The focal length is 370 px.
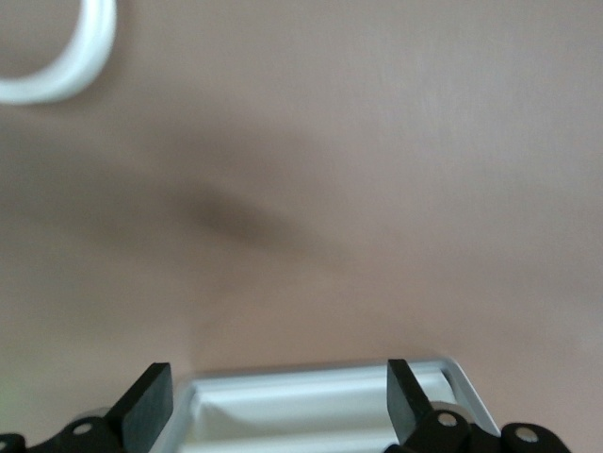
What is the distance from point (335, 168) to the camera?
31.2 centimetres

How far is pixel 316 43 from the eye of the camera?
280 millimetres

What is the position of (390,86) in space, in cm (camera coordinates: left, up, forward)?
(-6.8, 11.4, 28.9)

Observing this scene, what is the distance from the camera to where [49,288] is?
0.36 metres

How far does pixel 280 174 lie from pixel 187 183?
8.2 cm

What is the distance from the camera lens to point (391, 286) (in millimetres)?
350

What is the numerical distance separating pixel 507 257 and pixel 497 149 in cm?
10.2

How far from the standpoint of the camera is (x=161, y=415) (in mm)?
140

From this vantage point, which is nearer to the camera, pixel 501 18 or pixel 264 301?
pixel 501 18

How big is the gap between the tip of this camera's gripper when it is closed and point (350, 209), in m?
0.19

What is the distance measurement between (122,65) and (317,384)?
13.24 inches

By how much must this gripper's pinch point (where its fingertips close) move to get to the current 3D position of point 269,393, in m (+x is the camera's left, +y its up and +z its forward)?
(0.025, -0.102, 0.205)

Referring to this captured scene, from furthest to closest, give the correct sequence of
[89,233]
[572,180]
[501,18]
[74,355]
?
[74,355] > [89,233] > [572,180] > [501,18]

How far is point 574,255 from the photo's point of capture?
0.34 meters

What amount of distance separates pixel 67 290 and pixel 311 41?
1.065ft

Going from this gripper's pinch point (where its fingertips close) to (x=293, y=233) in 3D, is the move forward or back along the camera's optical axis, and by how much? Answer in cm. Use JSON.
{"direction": "forward", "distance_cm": 16.9}

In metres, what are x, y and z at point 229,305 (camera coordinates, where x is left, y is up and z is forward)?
(0.074, -0.074, 0.361)

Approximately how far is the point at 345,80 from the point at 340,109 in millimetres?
22

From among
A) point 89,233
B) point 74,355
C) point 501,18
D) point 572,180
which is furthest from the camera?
point 74,355

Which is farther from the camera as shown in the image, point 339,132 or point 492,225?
point 492,225

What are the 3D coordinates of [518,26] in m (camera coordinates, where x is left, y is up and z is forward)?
(-0.162, 0.154, 0.273)

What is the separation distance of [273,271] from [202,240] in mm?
73

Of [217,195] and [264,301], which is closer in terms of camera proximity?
[217,195]

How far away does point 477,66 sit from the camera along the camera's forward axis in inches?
11.14

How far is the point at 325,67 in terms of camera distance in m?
0.28

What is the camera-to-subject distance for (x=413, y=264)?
342 mm

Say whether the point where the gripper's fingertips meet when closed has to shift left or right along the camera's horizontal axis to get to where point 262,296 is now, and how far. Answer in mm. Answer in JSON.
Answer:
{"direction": "left", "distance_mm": 31}
